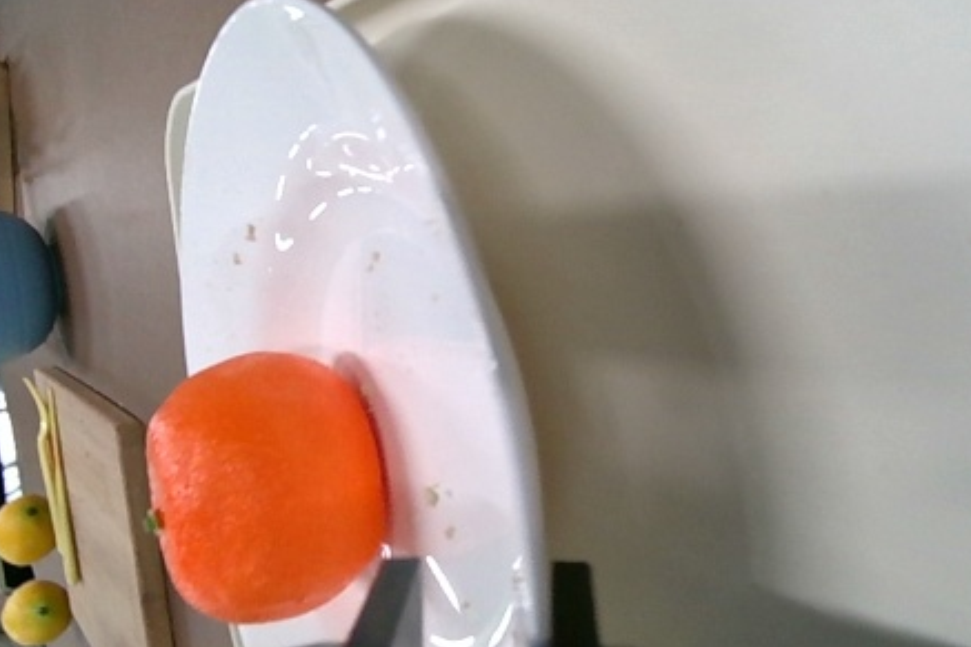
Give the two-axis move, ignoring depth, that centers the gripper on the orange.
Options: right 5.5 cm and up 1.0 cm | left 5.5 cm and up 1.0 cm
left 5.5 cm and up 1.0 cm
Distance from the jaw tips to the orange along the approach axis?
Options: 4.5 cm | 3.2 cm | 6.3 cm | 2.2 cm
4.5 cm
